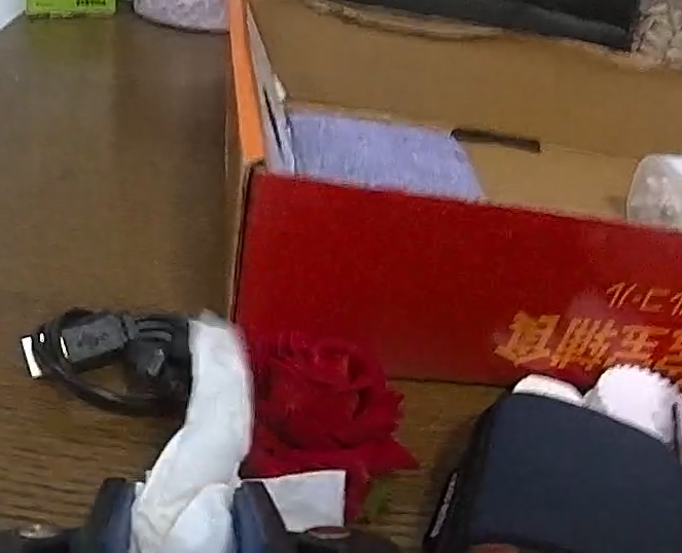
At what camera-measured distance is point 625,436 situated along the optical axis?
216 millimetres

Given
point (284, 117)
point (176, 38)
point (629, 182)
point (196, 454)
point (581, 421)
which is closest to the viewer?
point (196, 454)

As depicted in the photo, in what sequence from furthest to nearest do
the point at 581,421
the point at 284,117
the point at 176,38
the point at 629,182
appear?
the point at 176,38
the point at 629,182
the point at 284,117
the point at 581,421

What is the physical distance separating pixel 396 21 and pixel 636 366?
9.59 inches

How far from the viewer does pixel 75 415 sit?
21.6 centimetres

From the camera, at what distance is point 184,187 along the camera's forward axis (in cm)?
34.9

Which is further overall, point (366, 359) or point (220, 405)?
point (366, 359)

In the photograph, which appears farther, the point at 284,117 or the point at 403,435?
the point at 284,117

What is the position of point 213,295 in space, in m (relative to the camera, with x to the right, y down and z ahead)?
(-0.047, 0.007, 0.283)

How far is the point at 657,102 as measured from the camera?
0.456 meters

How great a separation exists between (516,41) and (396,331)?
25.5 centimetres

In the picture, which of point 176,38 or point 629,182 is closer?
point 629,182

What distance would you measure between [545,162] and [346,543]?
0.383m

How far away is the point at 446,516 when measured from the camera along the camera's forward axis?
0.191m

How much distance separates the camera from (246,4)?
38.8 centimetres

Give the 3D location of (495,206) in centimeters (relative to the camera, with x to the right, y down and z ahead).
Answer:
(4.5, -2.0, 21.8)

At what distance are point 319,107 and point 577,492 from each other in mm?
297

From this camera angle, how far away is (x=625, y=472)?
0.201 metres

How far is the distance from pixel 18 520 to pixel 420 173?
0.261 meters

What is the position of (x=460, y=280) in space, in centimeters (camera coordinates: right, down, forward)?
(3.6, 0.1, 23.2)

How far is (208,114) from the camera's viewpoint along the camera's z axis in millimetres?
426

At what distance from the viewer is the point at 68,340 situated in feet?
0.744
